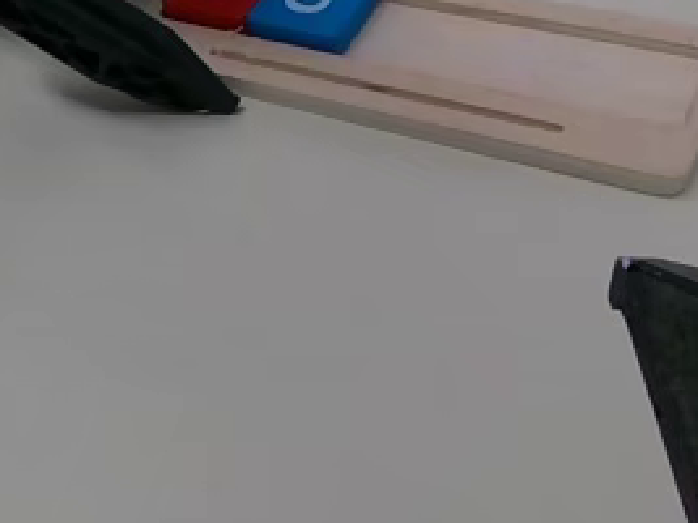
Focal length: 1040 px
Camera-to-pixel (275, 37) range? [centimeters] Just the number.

32.0

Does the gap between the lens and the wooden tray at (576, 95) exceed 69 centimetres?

no

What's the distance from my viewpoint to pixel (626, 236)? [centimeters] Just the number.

26.8

